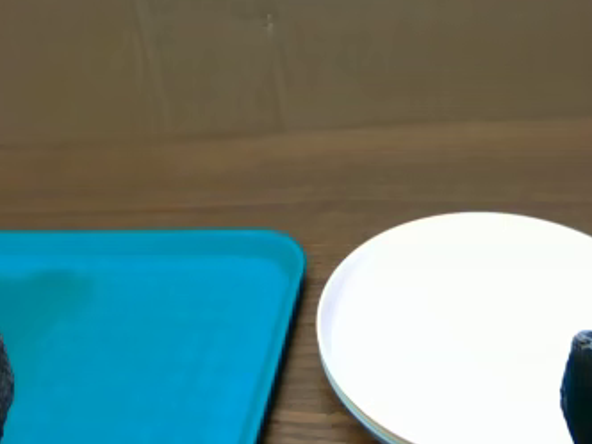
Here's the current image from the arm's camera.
- depth at the white plate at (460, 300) (cm): 35
- left or right from the fingertips to the white plate: right
